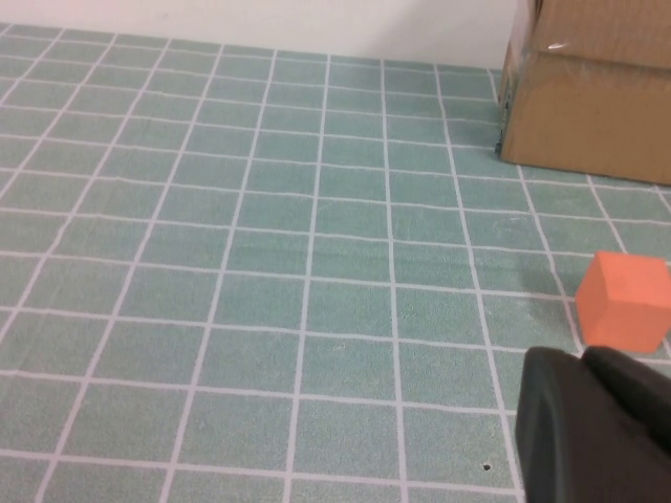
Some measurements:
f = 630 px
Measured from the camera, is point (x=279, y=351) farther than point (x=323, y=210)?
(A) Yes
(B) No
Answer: B
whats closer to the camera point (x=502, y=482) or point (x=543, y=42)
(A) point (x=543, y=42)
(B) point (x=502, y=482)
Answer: B
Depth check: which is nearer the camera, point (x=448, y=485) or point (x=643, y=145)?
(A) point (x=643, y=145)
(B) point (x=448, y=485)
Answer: B
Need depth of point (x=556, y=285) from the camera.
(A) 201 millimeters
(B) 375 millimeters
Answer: B
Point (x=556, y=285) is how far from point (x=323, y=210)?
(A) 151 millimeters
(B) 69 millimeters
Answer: A
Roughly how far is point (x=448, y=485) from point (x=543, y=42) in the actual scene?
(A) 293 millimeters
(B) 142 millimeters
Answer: A
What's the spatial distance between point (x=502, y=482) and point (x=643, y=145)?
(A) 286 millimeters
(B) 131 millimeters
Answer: A
